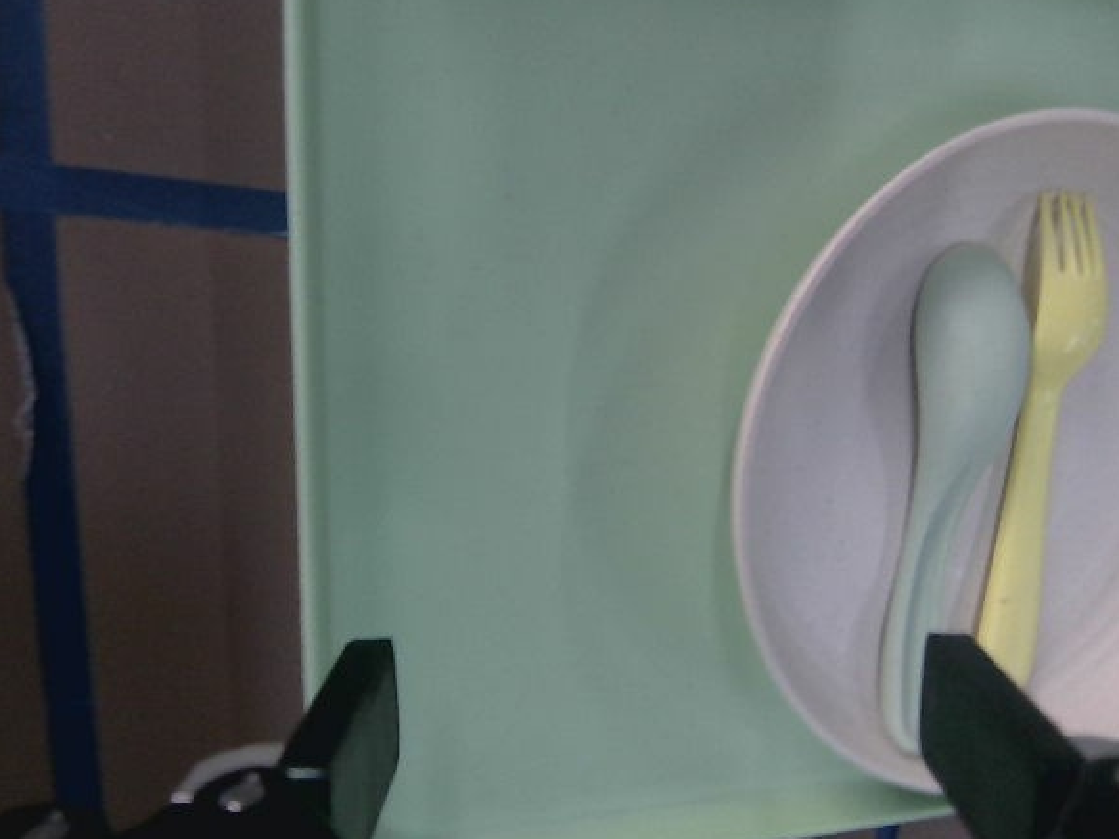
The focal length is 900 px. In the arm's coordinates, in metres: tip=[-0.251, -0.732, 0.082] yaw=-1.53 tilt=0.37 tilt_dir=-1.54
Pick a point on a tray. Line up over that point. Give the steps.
Tray: at (566, 198)
Where the gripper would land: (529, 533)
Gap right in the image: about 0.011 m
Gap up in the image: about 0.085 m
Image right, in the arm's axes = (cos(yaw), sin(yaw)) = (cos(-1.53), sin(-1.53)) = (0.041, -0.999)
Image up, in the arm's axes = (-sin(yaw), cos(yaw)) = (0.999, 0.041)
Move = gap right * image right + gap up * image up = 0.011 * (0.041, -0.999) + 0.085 * (0.999, 0.041) = (0.085, -0.008) m
New position = tip + move = (-0.251, -0.732) + (0.085, -0.008) = (-0.166, -0.740) m
Distance to move = sqrt(0.085^2 + (-0.008)^2) = 0.085 m
Lined up before the move (within 0.02 m)? 0.085 >= 0.02, so no
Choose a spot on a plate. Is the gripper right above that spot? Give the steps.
Plate: at (826, 430)
Where the gripper would land: (529, 533)
Gap right in the image: about 0.085 m
Gap up in the image: about 0.023 m
Image right, in the arm's axes = (cos(yaw), sin(yaw)) = (cos(-1.53), sin(-1.53)) = (0.041, -0.999)
Image up, in the arm's axes = (-sin(yaw), cos(yaw)) = (0.999, 0.041)
Move = gap right * image right + gap up * image up = 0.085 * (0.041, -0.999) + 0.023 * (0.999, 0.041) = (0.026, -0.084) m
New position = tip + move = (-0.251, -0.732) + (0.026, -0.084) = (-0.225, -0.816) m
Distance to move = sqrt(0.026^2 + (-0.084)^2) = 0.088 m
Lined up (within 0.02 m)? 0.088 >= 0.02, so no
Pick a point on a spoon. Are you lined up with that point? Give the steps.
Spoon: at (970, 318)
Where the gripper would land: (529, 533)
Gap right in the image: about 0.120 m
Gap up in the image: about 0.053 m
Image right, in the arm's axes = (cos(yaw), sin(yaw)) = (cos(-1.53), sin(-1.53)) = (0.041, -0.999)
Image up, in the arm's axes = (-sin(yaw), cos(yaw)) = (0.999, 0.041)
Move = gap right * image right + gap up * image up = 0.120 * (0.041, -0.999) + 0.053 * (0.999, 0.041) = (0.058, -0.118) m
New position = tip + move = (-0.251, -0.732) + (0.058, -0.118) = (-0.193, -0.850) m
Distance to move = sqrt(0.058^2 + (-0.118)^2) = 0.131 m
Lined up (within 0.02 m)? 0.131 >= 0.02, so no
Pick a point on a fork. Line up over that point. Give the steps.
Fork: at (1064, 280)
Where the gripper would land: (529, 533)
Gap right in the image: about 0.155 m
Gap up in the image: about 0.063 m
Image right, in the arm's axes = (cos(yaw), sin(yaw)) = (cos(-1.53), sin(-1.53)) = (0.041, -0.999)
Image up, in the arm's axes = (-sin(yaw), cos(yaw)) = (0.999, 0.041)
Move = gap right * image right + gap up * image up = 0.155 * (0.041, -0.999) + 0.063 * (0.999, 0.041) = (0.069, -0.152) m
New position = tip + move = (-0.251, -0.732) + (0.069, -0.152) = (-0.182, -0.884) m
Distance to move = sqrt(0.069^2 + (-0.152)^2) = 0.167 m
Lined up before the move (within 0.02 m)? 0.167 >= 0.02, so no
